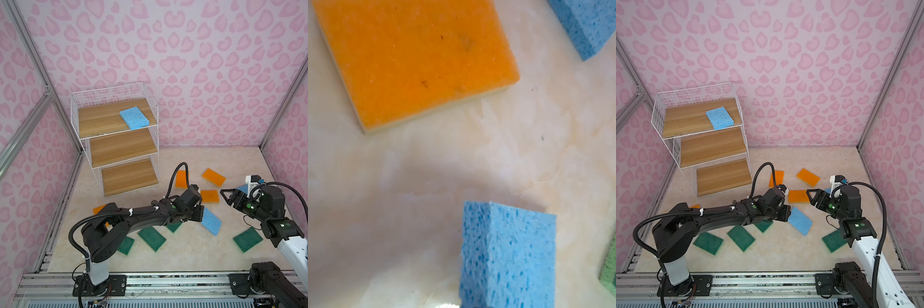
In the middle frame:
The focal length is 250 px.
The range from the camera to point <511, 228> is 0.114 metres.
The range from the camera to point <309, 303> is 0.132 metres.
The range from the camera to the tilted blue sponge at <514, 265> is 0.111 metres.
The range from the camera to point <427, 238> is 0.162 metres.
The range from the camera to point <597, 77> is 0.262 metres.
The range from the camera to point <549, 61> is 0.235 metres.
